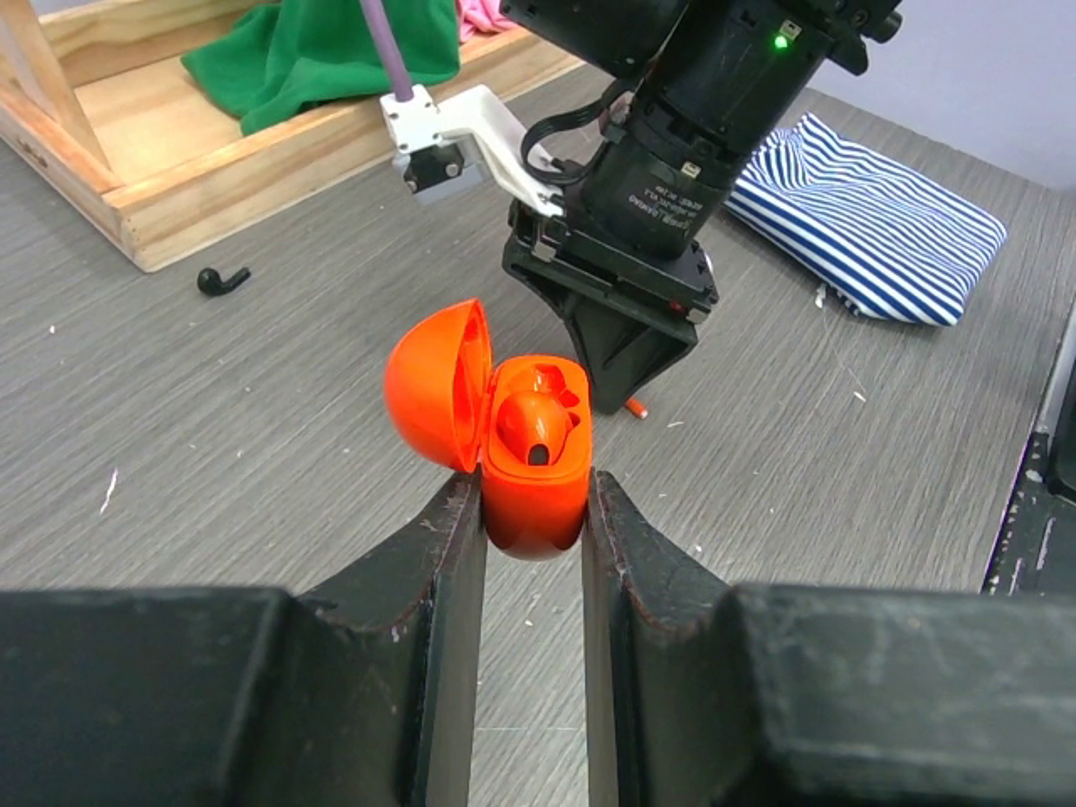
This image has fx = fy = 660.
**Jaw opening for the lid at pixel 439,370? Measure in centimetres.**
2.0 cm

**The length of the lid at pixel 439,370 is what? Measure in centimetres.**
2.9 cm

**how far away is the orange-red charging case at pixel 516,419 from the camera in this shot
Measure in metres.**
0.120 m

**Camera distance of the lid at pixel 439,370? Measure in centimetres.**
11.4 cm

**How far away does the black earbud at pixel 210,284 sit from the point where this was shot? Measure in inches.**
15.6 in

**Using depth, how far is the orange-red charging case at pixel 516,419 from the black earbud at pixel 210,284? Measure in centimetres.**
34.5 cm

